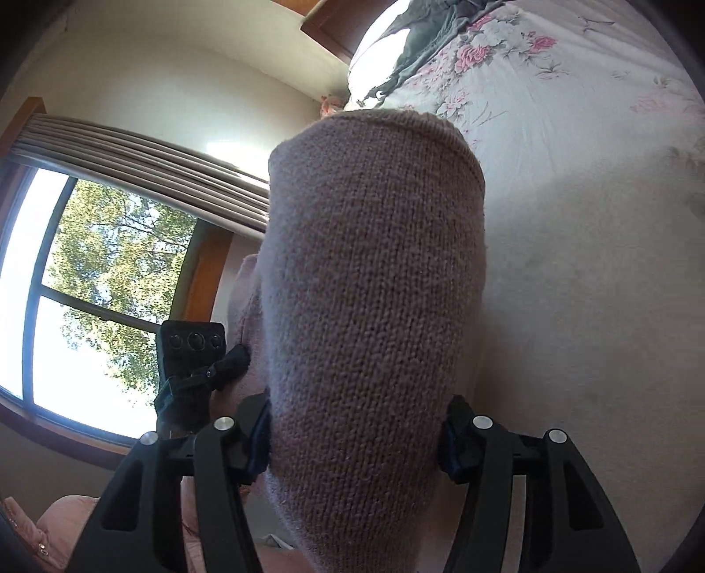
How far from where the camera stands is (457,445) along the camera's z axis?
74 millimetres

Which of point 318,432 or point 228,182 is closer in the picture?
point 318,432

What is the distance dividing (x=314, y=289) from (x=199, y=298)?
4.531 ft

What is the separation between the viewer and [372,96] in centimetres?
84.0

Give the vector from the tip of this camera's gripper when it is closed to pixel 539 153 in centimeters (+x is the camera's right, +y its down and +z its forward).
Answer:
(25.3, -23.5, 13.0)

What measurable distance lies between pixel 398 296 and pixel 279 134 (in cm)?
187.8

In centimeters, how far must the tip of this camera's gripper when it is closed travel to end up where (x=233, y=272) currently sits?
136.2

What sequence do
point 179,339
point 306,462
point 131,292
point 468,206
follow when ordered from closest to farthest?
point 306,462 → point 468,206 → point 179,339 → point 131,292

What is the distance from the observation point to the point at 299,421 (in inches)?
3.17

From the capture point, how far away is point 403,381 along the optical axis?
8.1 centimetres

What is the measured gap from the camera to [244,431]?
7.9cm

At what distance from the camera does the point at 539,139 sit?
270mm

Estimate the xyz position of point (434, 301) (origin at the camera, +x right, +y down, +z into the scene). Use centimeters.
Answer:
(2.8, 0.1, 8.8)

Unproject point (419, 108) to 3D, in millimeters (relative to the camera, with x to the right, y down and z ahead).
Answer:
(211, -602, 677)

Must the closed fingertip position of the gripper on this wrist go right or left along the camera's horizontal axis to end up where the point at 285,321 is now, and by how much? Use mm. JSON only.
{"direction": "left", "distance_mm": 24}

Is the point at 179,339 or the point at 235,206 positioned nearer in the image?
the point at 179,339

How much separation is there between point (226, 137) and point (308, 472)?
1.742 metres

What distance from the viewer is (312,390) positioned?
0.081 metres

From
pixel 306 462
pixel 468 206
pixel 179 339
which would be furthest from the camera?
pixel 179 339

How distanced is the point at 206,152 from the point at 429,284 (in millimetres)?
1517

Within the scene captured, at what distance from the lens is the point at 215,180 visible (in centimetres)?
112.5

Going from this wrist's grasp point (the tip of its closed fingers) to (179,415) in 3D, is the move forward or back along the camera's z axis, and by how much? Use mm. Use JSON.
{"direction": "forward", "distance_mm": 45}

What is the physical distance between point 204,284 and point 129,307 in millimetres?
468

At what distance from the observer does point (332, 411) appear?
3.11 inches

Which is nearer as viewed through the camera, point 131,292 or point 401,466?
point 401,466

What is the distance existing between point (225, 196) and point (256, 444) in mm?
1362

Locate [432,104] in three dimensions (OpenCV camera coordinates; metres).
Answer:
(0.243, -0.587, 0.629)
